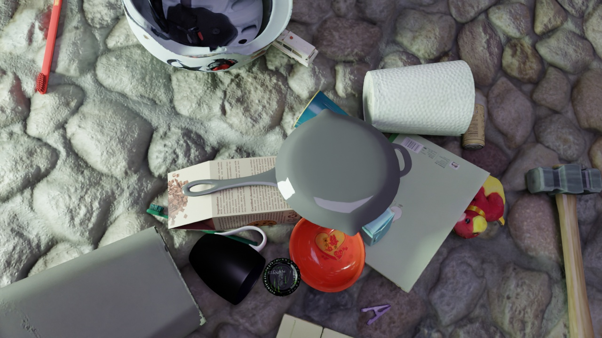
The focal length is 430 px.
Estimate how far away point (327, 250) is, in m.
0.672
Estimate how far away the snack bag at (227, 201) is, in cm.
69.6
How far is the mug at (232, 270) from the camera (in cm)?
67.6
